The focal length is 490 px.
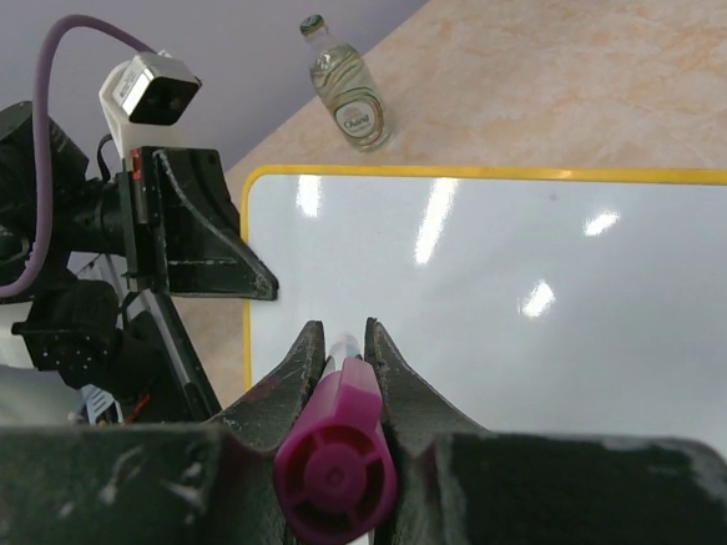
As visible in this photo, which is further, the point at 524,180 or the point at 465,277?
the point at 465,277

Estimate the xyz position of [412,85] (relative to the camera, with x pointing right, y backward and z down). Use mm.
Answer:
(67, -668, -257)

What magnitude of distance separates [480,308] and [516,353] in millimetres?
29

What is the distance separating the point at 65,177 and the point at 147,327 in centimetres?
29.9

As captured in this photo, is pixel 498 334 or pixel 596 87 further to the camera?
pixel 596 87

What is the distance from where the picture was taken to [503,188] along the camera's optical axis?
0.24m

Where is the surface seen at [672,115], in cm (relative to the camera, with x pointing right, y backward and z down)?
(29.1, -45.3, -14.8)

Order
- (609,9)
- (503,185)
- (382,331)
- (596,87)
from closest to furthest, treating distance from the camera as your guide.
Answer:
1. (382,331)
2. (503,185)
3. (596,87)
4. (609,9)

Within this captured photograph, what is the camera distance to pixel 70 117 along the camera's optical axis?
25.75 inches

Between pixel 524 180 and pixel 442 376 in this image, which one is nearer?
pixel 524 180

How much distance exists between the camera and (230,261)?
320 millimetres

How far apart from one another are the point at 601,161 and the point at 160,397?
50.9 cm

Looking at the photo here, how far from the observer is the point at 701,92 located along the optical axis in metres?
0.45

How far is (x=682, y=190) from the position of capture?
20.2 centimetres

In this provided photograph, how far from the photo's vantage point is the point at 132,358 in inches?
19.99

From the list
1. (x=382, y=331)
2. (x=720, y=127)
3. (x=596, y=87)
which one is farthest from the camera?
(x=596, y=87)

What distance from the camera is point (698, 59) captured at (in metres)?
0.48

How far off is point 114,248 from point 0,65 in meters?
0.42

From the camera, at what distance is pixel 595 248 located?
0.738ft

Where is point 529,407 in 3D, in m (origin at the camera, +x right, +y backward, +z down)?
(0.083, -0.246, 0.068)

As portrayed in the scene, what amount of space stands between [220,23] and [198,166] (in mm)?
467

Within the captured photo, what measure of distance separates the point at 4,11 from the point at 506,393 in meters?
0.69

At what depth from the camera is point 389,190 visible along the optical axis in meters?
0.28
